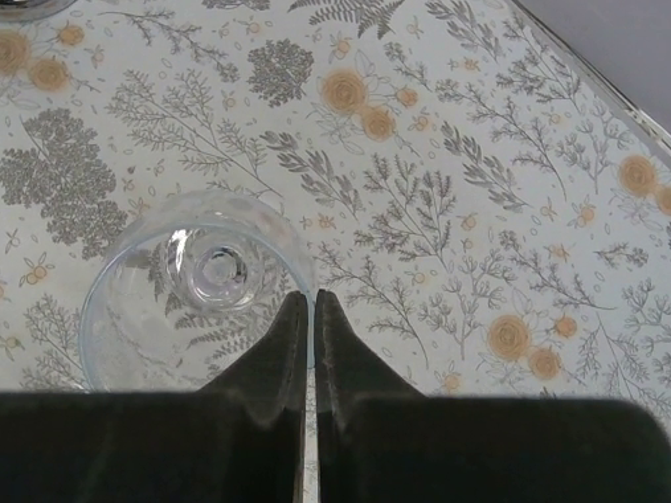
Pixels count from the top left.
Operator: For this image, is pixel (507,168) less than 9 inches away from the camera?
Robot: no
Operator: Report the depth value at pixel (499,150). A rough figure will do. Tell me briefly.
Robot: About 19 inches from the camera.
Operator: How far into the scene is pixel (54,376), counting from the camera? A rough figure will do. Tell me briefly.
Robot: Close to 16 inches.
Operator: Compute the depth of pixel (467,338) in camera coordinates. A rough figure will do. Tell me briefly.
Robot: 18 inches, roughly.
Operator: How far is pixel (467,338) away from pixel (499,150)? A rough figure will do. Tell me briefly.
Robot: Close to 7 inches.
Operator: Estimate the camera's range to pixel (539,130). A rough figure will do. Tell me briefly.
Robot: Somewhere near 19 inches.
